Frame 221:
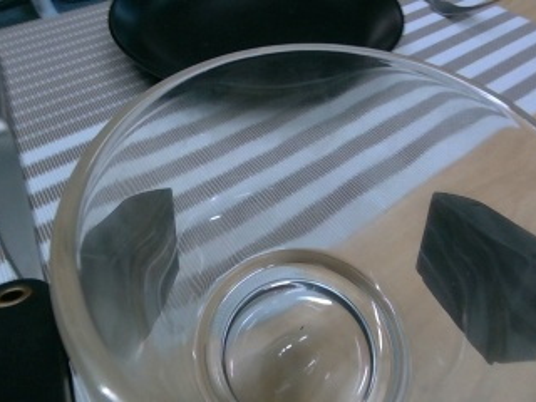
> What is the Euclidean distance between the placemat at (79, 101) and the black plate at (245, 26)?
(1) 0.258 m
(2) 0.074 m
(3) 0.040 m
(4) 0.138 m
(4) 0.138 m
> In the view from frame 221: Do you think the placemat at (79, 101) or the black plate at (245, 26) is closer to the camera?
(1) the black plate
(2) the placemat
(2) the placemat
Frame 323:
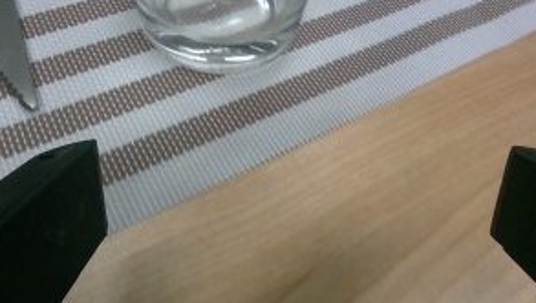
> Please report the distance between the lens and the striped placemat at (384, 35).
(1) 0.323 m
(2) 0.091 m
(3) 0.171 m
(3) 0.171 m
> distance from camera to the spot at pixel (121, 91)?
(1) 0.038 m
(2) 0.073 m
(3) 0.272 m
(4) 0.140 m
(4) 0.140 m
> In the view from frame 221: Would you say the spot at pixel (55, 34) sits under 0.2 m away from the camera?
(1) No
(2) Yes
(1) No
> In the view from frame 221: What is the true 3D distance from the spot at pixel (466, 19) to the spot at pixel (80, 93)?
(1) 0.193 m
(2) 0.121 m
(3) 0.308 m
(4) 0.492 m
(3) 0.308 m
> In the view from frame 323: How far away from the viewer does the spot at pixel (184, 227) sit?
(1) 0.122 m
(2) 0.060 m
(1) 0.122 m
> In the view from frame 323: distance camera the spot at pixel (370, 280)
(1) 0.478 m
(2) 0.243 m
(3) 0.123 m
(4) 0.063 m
(3) 0.123 m
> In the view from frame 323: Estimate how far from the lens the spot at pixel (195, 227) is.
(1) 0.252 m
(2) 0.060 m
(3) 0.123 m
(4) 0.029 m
(3) 0.123 m
